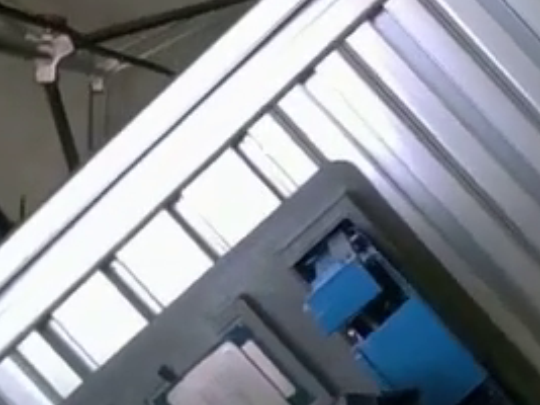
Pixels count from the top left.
point column 225, row 320 z-depth (millimetres): 332
point column 213, row 177 to point column 23, row 304 dist (millimetres): 100
camera-nearest of point column 23, row 304 and point column 405, row 357: point column 405, row 357
